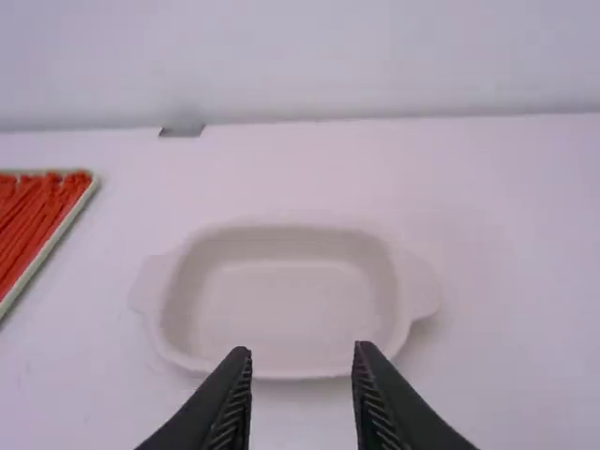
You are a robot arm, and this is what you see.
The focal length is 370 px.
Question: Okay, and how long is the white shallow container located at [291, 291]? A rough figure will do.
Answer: 24 cm

